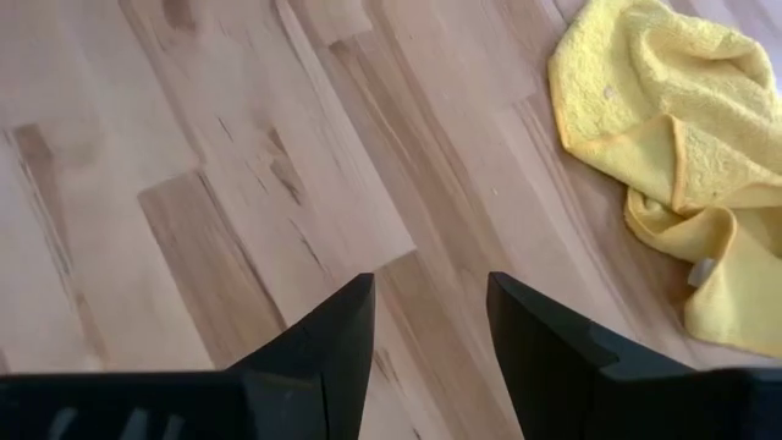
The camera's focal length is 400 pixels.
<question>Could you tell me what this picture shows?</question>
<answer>A black gripper is held over a light wooden surface with a crumpled yellow cloth lying at the upper right.</answer>
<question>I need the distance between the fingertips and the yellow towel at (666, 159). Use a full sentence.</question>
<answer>Measured at the fingertips, my distance to the yellow towel at (666, 159) is 235 millimetres.</answer>
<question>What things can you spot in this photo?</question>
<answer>A yellow cloth, a wood-patterned surface and the two black fingers of a gripper.</answer>
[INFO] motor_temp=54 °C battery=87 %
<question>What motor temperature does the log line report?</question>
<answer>54 °C</answer>
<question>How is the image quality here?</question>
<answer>Fairly evenly lit, slightly soft</answer>
